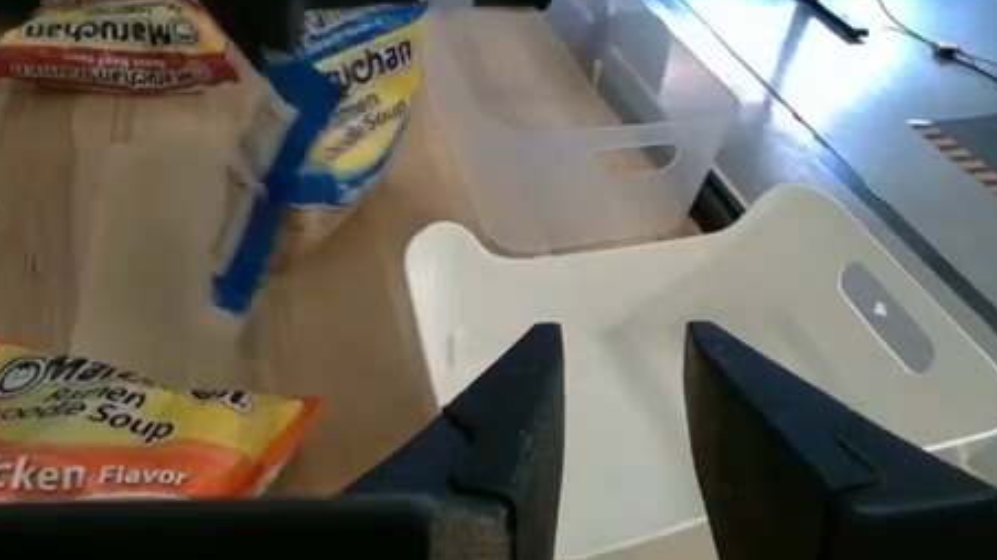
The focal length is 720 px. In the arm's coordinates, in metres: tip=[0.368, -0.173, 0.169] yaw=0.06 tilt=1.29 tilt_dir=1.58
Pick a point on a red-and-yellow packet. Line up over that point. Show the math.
Red-and-yellow packet: pixel (29, 426)
Where the gripper would land: below the image
Gap right in the image ≈ -0.162 m
Gap up in the image ≈ 0.066 m
Image right, in the arm's axes = (cos(yaw), sin(yaw)) = (cos(0.06), sin(0.06)) = (0.998, 0.060)
Image up, in the arm's axes = (-sin(yaw), cos(yaw)) = (-0.060, 0.998)
Move = gap right × image right + gap up × image up = -0.162 × (0.998, 0.060) + 0.066 × (-0.060, 0.998) = (-0.166, 0.056) m
Target = tip + move = (0.368, -0.173) + (-0.166, 0.056) = (0.202, -0.117) m
Distance to move = √((-0.166)² + 0.056²) = 0.175 m
Lined up before the move (within 0.02 m)? 0.175 ≥ 0.02, so no
